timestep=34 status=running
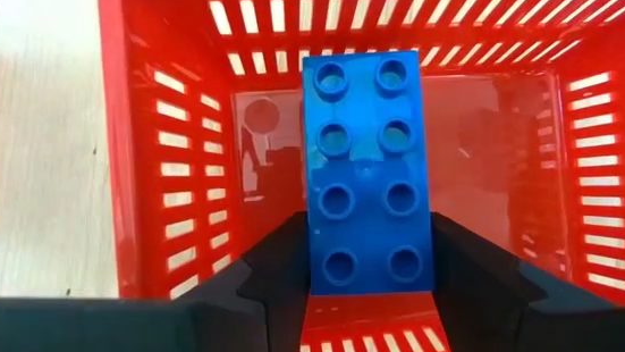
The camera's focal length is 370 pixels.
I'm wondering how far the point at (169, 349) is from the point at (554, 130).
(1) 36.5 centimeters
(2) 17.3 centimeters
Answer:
(2)
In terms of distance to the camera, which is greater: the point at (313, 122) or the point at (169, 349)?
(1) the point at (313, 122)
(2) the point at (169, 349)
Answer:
(1)
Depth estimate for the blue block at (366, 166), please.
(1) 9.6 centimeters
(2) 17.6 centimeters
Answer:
(1)
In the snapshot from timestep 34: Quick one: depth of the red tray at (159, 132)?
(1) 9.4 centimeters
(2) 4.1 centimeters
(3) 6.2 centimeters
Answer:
(1)
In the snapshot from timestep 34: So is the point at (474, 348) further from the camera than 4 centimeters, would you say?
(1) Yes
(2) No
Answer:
(1)
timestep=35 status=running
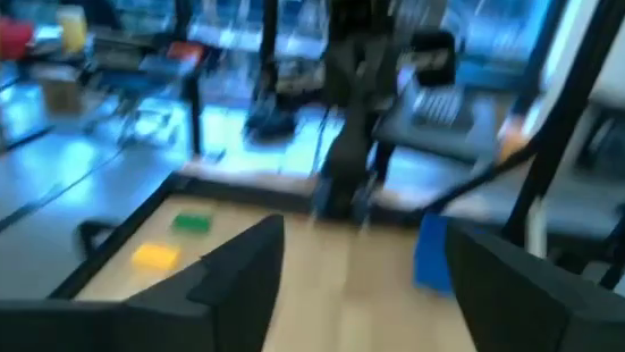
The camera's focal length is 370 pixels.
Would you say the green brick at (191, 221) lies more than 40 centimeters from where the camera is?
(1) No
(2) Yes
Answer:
(2)
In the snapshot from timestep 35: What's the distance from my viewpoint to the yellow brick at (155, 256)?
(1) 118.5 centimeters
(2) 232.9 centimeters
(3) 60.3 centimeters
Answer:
(3)
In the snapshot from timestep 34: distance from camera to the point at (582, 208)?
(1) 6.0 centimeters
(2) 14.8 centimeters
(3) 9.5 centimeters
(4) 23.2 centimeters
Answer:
(2)
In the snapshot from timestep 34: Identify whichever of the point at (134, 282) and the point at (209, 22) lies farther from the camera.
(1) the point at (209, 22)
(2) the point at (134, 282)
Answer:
(1)
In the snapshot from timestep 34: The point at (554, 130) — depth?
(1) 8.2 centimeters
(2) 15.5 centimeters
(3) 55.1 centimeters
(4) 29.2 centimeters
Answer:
(2)
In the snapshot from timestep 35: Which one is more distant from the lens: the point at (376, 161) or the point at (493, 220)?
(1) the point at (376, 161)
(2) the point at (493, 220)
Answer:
(1)
